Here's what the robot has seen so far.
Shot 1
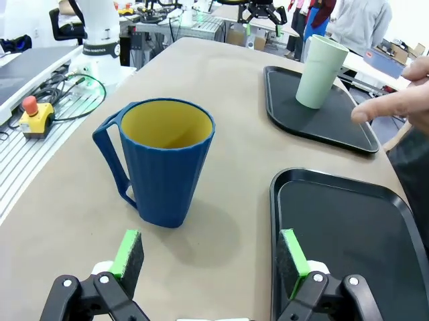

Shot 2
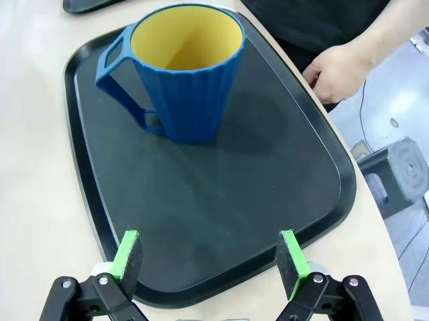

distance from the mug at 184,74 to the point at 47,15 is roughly seventeen inches
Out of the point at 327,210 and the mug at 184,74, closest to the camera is the mug at 184,74.
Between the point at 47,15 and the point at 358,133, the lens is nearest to the point at 47,15.
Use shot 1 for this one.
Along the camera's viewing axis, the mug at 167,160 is seven inches out.
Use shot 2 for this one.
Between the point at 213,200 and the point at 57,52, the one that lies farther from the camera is the point at 57,52.
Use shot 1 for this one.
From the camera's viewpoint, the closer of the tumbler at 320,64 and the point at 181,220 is the point at 181,220.
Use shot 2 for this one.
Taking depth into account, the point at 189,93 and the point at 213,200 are four inches apart.
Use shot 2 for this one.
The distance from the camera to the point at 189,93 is six inches.
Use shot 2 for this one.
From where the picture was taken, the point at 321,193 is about nine inches away.
